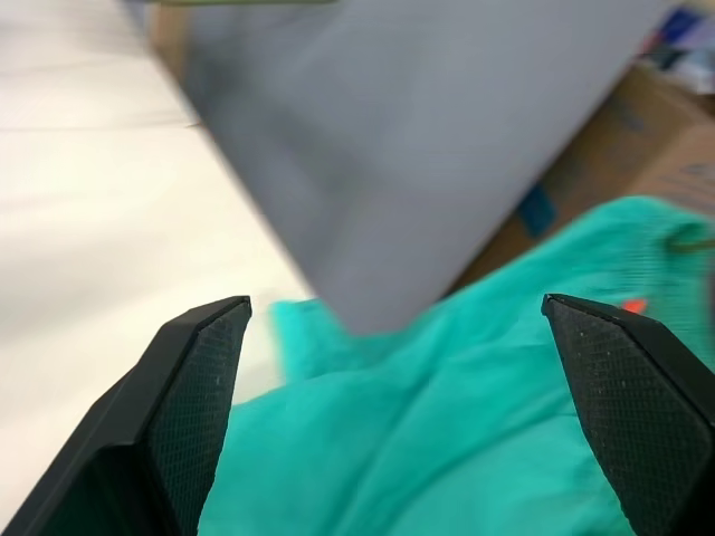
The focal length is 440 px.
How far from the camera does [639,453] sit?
2.80 inches

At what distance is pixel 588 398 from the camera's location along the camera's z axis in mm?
88

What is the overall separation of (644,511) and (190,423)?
0.243ft

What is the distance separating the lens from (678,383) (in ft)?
0.216

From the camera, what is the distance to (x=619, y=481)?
0.076 meters

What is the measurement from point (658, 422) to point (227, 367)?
0.253 feet

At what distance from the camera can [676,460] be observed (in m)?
0.064

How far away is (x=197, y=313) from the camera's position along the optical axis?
86 mm

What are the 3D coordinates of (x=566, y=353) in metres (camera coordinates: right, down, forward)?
(0.048, 0.019, 0.098)

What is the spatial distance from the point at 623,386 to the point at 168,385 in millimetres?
76

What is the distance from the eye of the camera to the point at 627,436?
2.92 inches

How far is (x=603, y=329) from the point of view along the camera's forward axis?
83 millimetres

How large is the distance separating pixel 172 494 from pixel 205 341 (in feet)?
0.081

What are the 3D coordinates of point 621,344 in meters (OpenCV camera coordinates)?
(0.048, 0.013, 0.077)

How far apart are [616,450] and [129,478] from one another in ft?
0.261

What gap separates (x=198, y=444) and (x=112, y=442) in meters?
0.018

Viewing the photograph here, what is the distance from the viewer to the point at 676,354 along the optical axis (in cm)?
7.1

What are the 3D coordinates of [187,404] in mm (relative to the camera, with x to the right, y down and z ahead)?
(-27, 22, 70)
